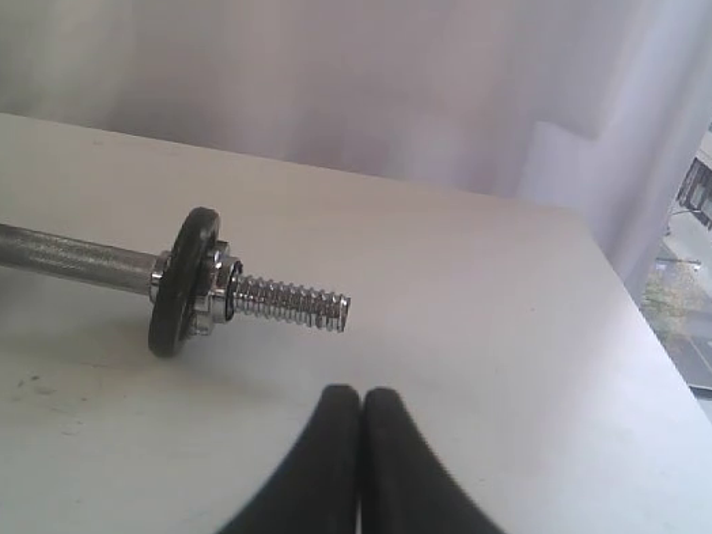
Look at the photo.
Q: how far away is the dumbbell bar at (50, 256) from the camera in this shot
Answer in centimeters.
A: 41.1 cm
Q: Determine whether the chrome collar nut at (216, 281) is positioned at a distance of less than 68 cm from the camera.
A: yep
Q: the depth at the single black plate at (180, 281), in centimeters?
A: 38.5 cm
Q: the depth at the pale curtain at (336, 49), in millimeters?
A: 740 mm
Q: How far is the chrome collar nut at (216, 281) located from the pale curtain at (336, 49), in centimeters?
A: 42.8 cm
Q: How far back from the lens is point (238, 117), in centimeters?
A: 77.5 cm
